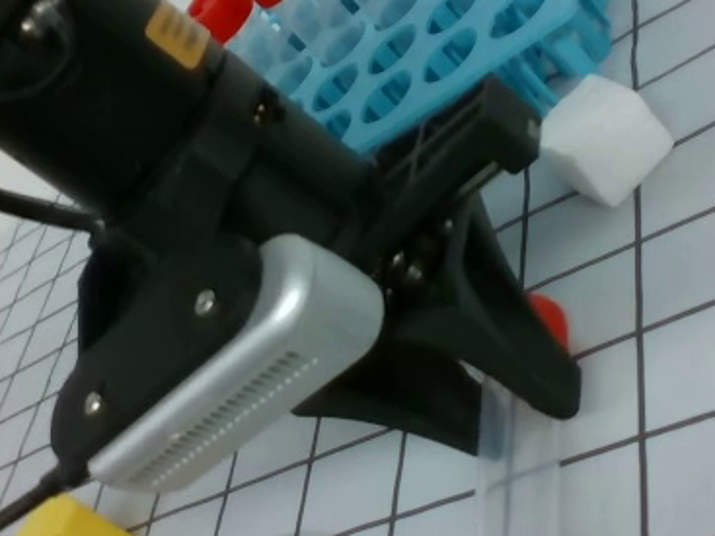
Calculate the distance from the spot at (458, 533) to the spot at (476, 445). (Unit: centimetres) 3.1
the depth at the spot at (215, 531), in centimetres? 45.0
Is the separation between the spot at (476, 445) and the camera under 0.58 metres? Yes
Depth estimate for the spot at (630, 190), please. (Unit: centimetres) 40.2
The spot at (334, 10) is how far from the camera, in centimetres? 50.7
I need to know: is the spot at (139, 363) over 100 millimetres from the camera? Yes
